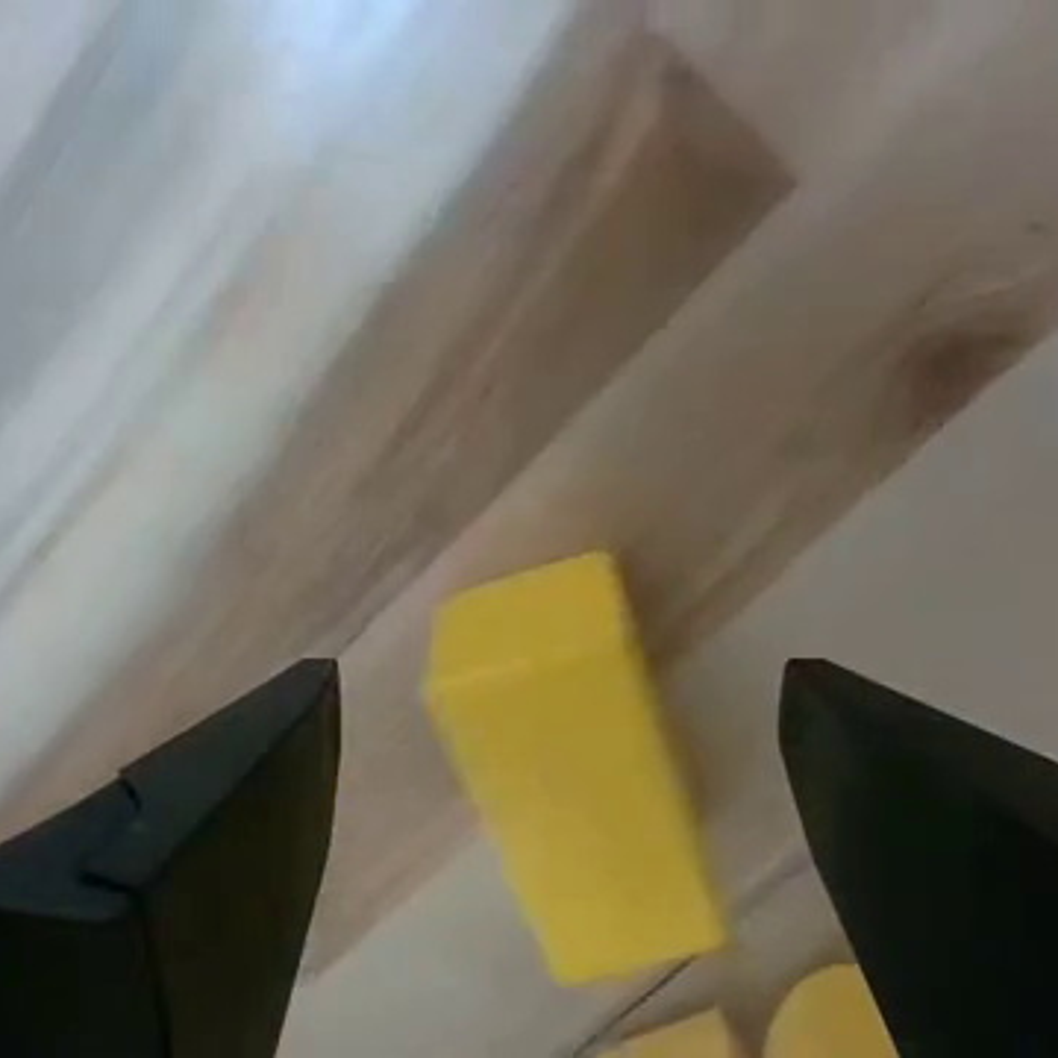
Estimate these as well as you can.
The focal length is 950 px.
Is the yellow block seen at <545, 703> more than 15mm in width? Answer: Yes
